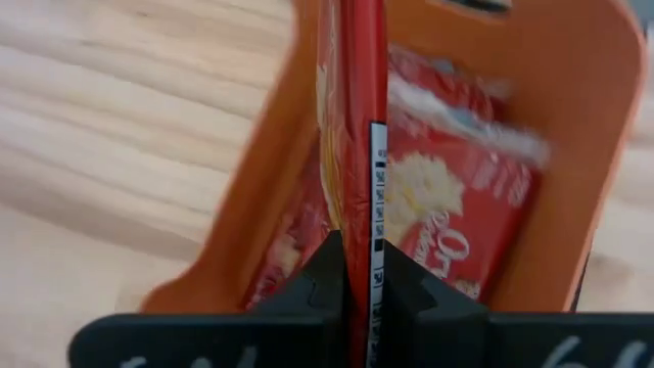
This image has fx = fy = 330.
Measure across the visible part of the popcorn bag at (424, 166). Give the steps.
True size ≈ 18.5 cm
Edges: (258, 125), (598, 210)
Apparent size = √((598 - 258)² + (210 - 125)²) = 350 px
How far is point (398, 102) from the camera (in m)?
0.224
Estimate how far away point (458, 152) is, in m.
0.207
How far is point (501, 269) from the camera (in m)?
0.192
